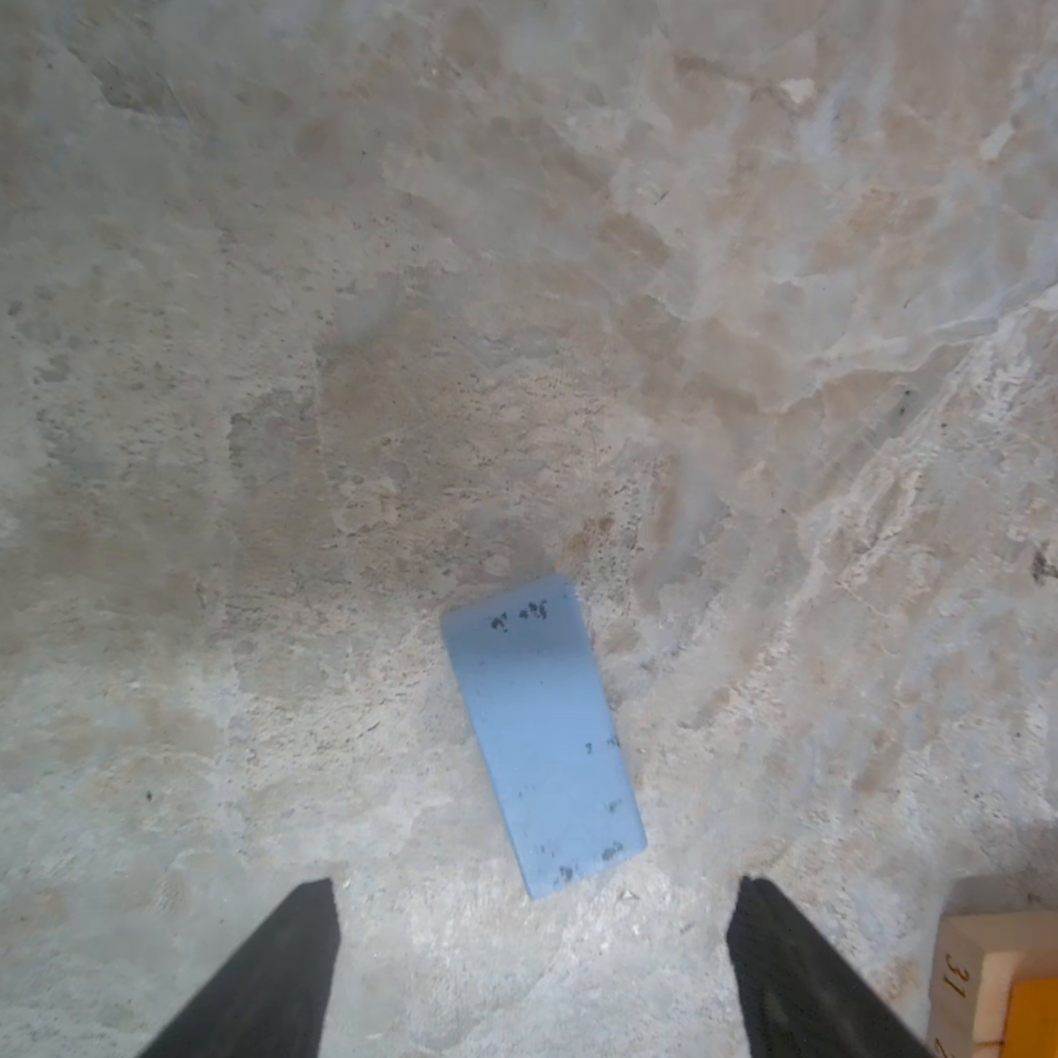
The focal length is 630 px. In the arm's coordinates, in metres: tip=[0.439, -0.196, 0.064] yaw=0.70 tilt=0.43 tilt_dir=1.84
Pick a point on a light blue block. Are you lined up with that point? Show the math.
Light blue block: pixel (545, 734)
Where the gripper would land: (493, 795)
Gap right in the picture ≈ 0.011 m
Gap up in the picture ≈ 0.012 m
Picture right, in the arm's axes = (cos(yaw), sin(yaw)) = (cos(0.70), sin(0.70)) = (0.765, 0.644)
Picture up, in the arm's axes = (-sin(yaw), cos(yaw)) = (-0.644, 0.765)
Move = gap right · picture right + gap up · picture up = 0.011 · (0.765, 0.644) + 0.012 · (-0.644, 0.765) = (0.001, 0.016) m
Target = tip + move = (0.439, -0.196) + (0.001, 0.016) = (0.440, -0.180) m
Distance to move = √(0.001² + 0.016²) = 0.016 m
Lined up (within 0.02 m)? 0.016 < 0.02, so yes
